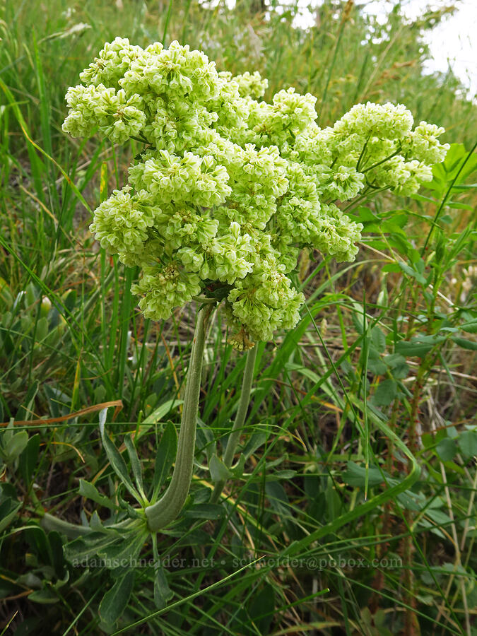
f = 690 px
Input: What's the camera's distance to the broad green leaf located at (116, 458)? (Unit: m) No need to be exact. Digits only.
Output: 0.21
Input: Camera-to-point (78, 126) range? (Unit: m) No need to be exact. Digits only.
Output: 0.17
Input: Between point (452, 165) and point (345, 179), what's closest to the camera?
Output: point (345, 179)
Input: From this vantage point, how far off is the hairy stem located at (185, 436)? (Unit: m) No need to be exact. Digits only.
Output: 0.19
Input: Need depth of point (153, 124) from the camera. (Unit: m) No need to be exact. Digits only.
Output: 0.17
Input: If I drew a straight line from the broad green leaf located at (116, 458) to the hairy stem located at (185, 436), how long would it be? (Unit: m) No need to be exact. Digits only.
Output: 0.03
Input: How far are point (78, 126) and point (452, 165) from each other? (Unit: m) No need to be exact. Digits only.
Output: 0.12
